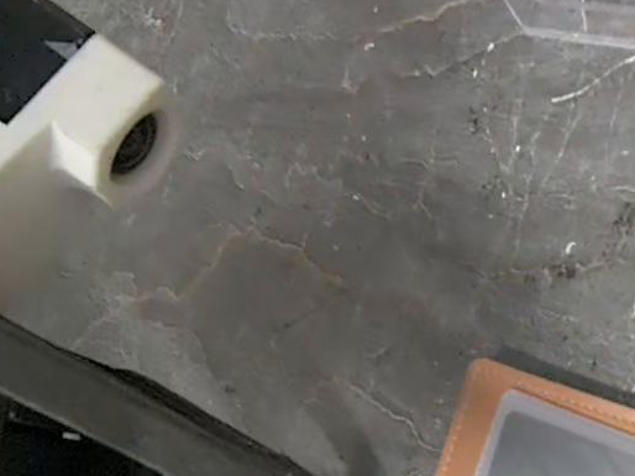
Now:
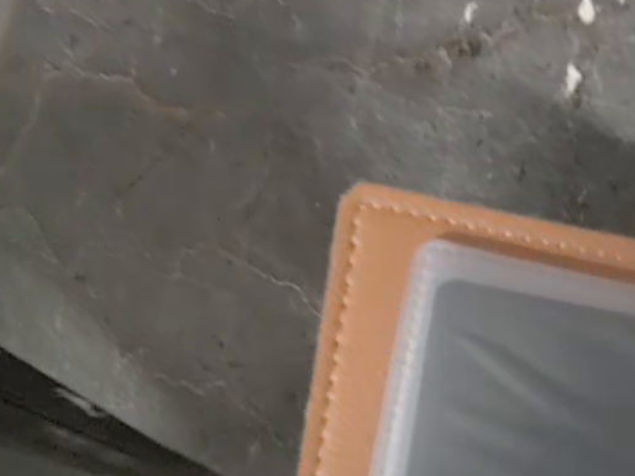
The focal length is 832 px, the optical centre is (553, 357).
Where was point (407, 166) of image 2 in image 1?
[509, 346]
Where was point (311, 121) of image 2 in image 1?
[440, 303]
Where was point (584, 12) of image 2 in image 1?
out of view
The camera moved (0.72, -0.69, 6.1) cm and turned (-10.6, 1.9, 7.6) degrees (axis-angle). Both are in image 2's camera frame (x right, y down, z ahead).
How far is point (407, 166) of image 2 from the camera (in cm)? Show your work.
In image 1: (509, 346)
Lens distortion: small, but non-square pixels can throw off triangulation
Depth by eye ≈ 18.3 cm
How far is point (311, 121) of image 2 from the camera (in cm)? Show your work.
In image 1: (440, 303)
Lens distortion: small, but non-square pixels can throw off triangulation
Depth by eye ≈ 19.9 cm
